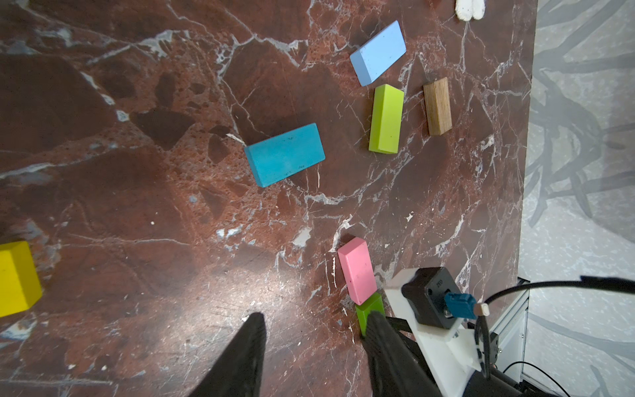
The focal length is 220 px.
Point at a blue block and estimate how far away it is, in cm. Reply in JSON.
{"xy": [289, 152], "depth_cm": 17.4}
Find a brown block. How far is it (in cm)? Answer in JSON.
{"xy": [435, 91], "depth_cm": 26.5}
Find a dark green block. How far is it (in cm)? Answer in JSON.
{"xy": [369, 305], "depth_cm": 24.2}
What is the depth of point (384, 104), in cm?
22.2
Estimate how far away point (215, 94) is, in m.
0.15
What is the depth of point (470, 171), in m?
0.36
